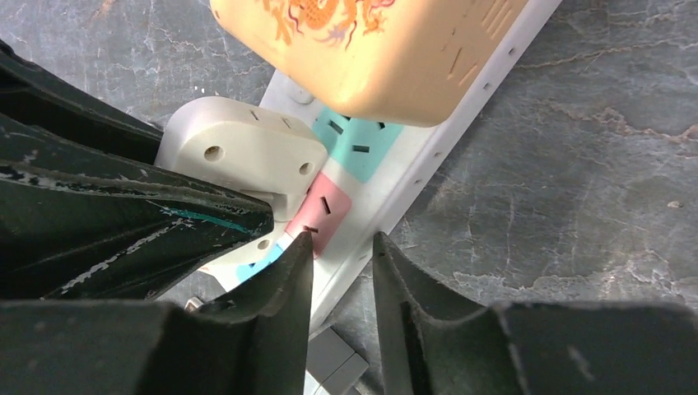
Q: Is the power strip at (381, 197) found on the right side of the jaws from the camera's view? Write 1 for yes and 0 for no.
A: 1
